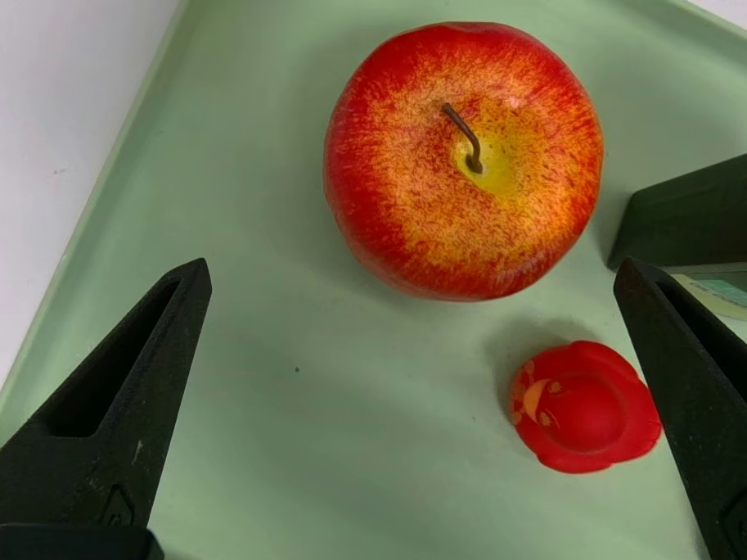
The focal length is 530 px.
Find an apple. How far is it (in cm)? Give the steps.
Position in the image: (464, 150)
Edge pixels: (324, 161), (601, 161)
Apparent size = 601 - 324 = 277 px
True size ≈ 7.1 cm
Depth = focal length * true size / apparent size = 530 * 7.1 / 277 = 13.6 cm
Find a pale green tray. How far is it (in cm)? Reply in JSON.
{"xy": [351, 471], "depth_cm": 19.6}
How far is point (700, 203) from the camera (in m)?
0.155
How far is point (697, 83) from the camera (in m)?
0.203
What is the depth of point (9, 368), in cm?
19.3
